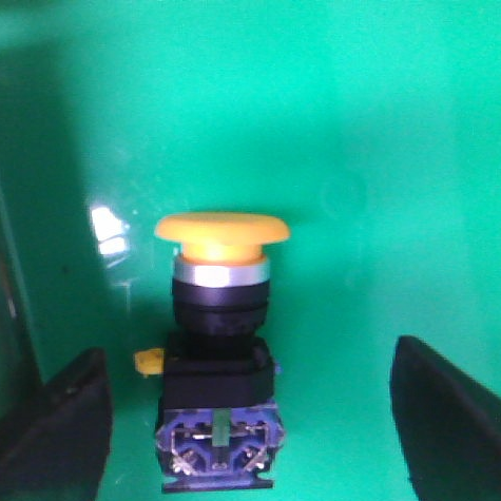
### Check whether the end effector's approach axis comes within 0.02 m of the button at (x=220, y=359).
Yes

